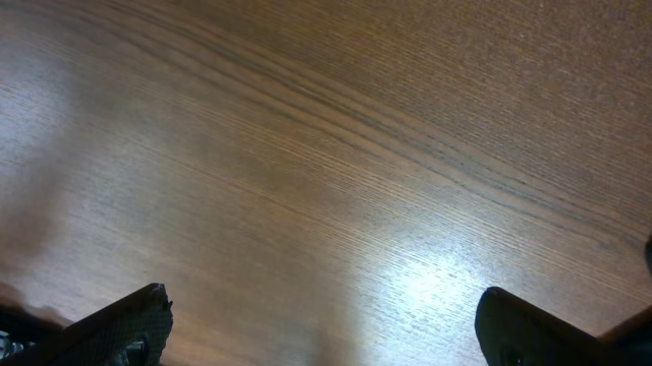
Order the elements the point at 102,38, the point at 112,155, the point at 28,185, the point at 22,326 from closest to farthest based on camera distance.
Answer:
the point at 102,38 < the point at 112,155 < the point at 28,185 < the point at 22,326

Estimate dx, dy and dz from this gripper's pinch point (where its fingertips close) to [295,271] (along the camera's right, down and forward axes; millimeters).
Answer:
(-23, 44, 194)

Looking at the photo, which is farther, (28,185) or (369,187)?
(28,185)

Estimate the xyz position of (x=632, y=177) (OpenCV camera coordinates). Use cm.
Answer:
(21.3, -0.3, 22.5)

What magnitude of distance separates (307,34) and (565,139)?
0.617 ft

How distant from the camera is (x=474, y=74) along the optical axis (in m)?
0.21

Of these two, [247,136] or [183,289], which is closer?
[247,136]

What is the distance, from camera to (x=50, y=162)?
11.00 inches

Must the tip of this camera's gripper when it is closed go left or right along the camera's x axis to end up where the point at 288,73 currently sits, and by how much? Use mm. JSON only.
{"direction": "left", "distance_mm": 23}

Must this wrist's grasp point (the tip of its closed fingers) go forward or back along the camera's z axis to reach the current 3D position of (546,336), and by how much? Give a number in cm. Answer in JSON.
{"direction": "back", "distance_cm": 2.8}

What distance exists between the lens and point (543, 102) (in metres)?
0.21

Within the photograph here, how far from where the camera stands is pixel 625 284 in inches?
10.04

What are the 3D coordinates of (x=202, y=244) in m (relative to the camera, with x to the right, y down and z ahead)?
(-0.107, 0.055, 0.291)

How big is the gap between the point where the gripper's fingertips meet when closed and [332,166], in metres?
0.16

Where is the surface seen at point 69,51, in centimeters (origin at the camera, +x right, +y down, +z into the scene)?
(-18.7, -9.7, 24.2)

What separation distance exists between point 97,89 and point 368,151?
0.693ft

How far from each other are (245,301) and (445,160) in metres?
0.22

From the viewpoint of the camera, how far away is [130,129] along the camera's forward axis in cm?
25.9

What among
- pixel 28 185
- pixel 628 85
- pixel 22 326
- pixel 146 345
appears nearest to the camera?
pixel 146 345

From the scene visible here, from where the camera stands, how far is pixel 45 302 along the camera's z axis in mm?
345

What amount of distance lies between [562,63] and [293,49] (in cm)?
17.2

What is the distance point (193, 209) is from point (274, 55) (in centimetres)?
14.5

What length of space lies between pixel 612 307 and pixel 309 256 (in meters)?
0.25

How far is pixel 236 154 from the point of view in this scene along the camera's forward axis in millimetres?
255

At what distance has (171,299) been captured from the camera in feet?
1.05

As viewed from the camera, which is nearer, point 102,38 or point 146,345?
point 146,345

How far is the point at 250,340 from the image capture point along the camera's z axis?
12.87 inches
